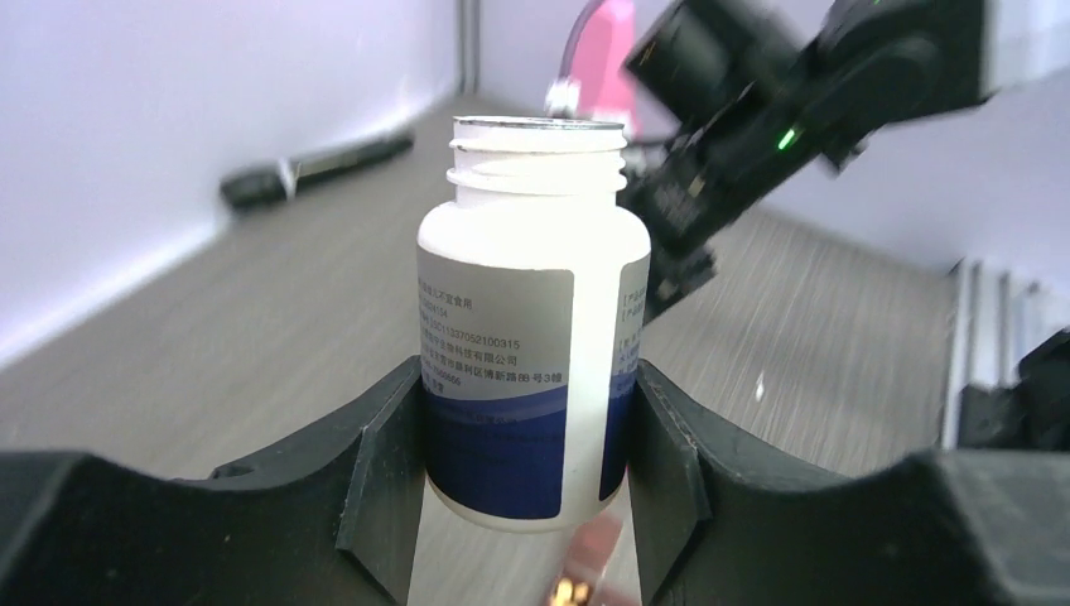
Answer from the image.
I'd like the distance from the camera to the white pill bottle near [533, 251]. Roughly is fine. About 4 in from the camera.
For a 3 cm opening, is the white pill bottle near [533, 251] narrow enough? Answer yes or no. No.
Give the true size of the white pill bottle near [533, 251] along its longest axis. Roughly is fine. It measures roughly 3 in.
